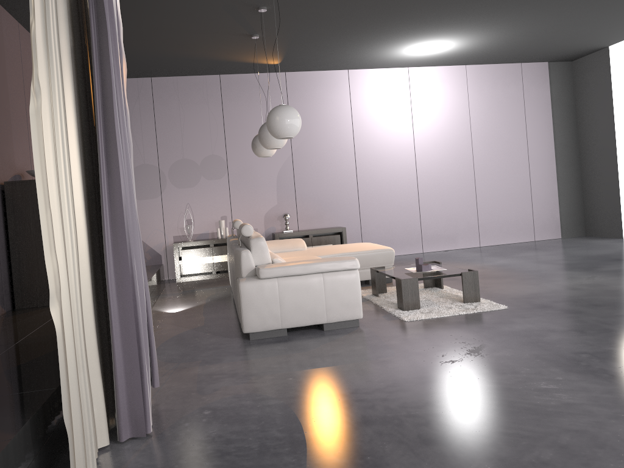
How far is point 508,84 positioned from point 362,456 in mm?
8140

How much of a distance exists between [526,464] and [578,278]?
396 centimetres

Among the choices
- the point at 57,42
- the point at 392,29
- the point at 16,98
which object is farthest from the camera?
the point at 392,29

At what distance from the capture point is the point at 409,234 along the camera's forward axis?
8677 millimetres

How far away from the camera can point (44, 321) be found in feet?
12.7

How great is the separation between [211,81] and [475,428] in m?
6.86

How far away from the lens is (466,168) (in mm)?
8856

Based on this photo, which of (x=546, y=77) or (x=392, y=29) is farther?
(x=546, y=77)

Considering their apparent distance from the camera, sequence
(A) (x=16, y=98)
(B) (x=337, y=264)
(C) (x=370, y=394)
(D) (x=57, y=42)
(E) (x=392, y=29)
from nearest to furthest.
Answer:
(D) (x=57, y=42)
(C) (x=370, y=394)
(B) (x=337, y=264)
(A) (x=16, y=98)
(E) (x=392, y=29)

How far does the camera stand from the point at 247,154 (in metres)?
8.21

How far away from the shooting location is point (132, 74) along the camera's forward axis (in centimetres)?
767

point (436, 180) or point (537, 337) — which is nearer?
point (537, 337)

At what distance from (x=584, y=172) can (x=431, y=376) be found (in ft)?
24.8

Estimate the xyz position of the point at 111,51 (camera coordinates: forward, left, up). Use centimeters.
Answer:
(250, 93, 72)

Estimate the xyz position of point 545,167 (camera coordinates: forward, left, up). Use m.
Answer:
(9.12, -3.94, 0.68)

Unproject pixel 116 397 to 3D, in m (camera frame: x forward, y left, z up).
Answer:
(2.38, 0.86, -0.84)

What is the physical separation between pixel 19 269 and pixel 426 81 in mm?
6534

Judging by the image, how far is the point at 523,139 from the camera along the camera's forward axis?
905 cm

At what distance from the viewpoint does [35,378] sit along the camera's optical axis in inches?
97.7

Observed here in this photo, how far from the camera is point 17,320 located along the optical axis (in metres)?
3.98

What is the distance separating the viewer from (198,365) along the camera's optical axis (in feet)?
11.5

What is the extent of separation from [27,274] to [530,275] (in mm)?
4921

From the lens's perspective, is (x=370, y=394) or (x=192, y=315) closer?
(x=370, y=394)
